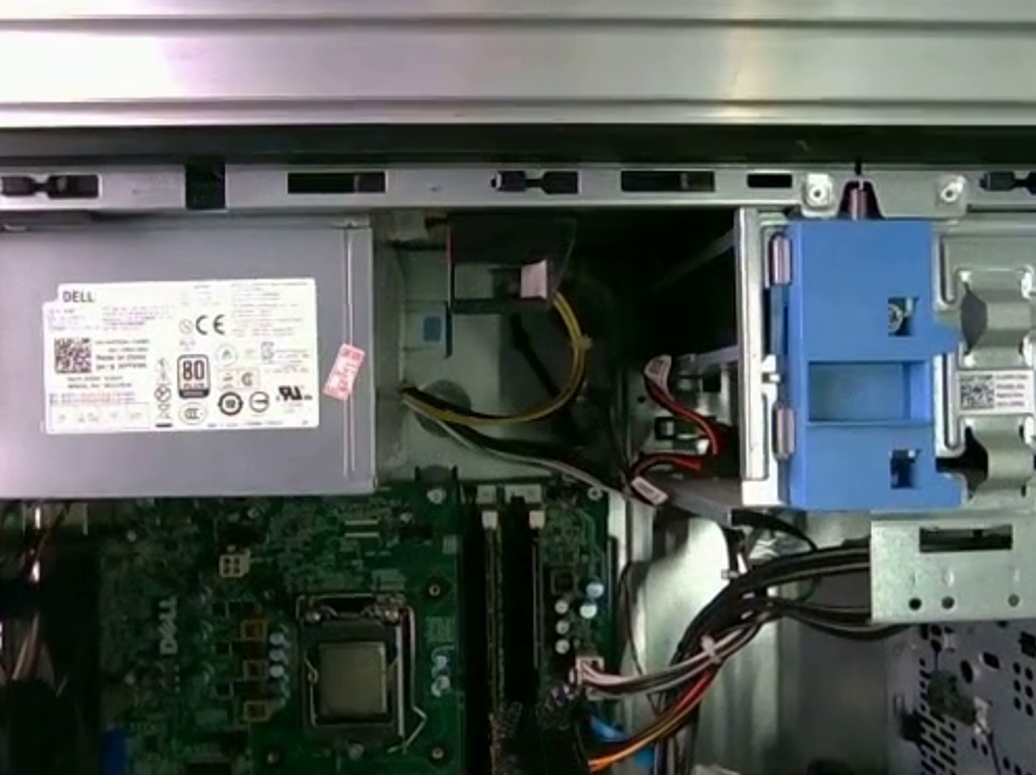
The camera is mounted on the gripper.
spatial distance the green motherboard @ (294, 644) to the cpu socket @ (355, 638) - 0.028m
width across the cpu socket - 0.048m
depth of the cpu socket - 0.373m
estimated depth of the green motherboard @ (294, 644) - 0.375m
